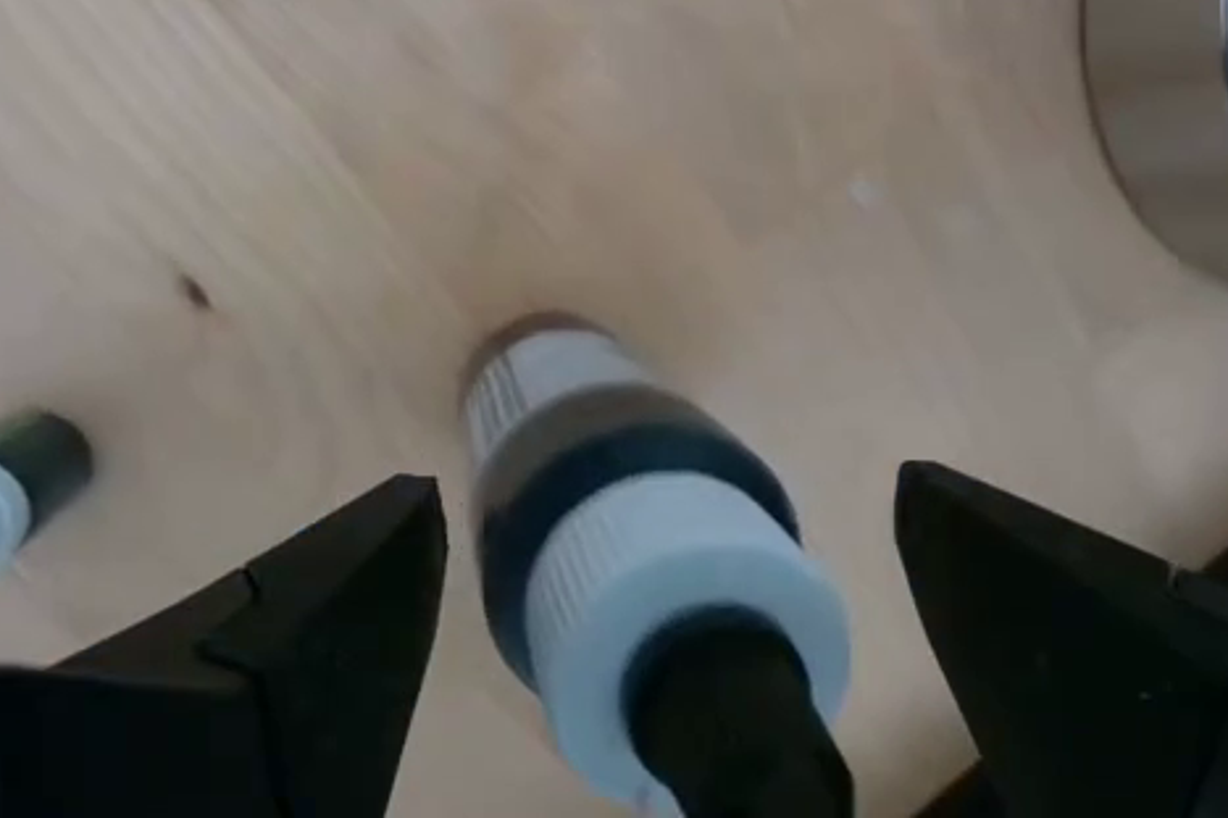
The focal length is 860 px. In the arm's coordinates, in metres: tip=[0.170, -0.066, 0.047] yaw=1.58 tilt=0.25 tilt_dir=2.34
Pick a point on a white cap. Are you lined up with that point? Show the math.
White cap: pixel (629, 569)
Where the gripper would land: (678, 496)
Offset right in the picture ≈ -0.012 m
Offset up in the picture ≈ 0.005 m (as if seen from straight overhead; perspective puts the point's pixel below the landing spot)
Picture right, in the arm's axes = (cos(yaw), sin(yaw)) = (cos(1.58), sin(1.58)) = (-0.009, 1.000)
Picture up, in the arm's axes = (-sin(yaw), cos(yaw)) = (-1.000, -0.009)
Move = offset right × picture right + offset up × picture up = -0.012 × (-0.009, 1.000) + 0.005 × (-1.000, -0.009) = (-0.005, -0.012) m
New position = tip + move = (0.170, -0.066) + (-0.005, -0.012) = (0.165, -0.078) m
Length of the move = √((-0.005)² + (-0.012)²) = 0.013 m
Lined up (within 0.02 m)? 0.013 < 0.02, so yes
